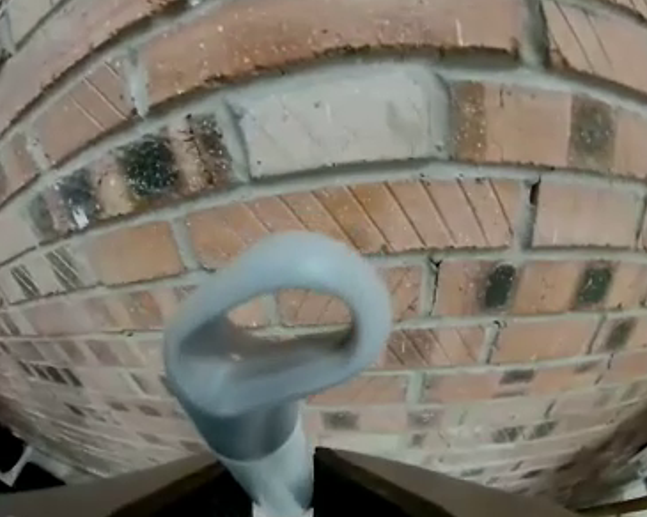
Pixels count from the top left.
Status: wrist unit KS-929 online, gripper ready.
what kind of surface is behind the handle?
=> brick with pale mortar
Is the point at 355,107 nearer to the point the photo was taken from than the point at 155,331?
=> yes
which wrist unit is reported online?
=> The wrist unit online is KS-929.
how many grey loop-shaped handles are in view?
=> just one
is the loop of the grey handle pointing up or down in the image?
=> pointing up
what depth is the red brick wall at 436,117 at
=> approx. 15 cm
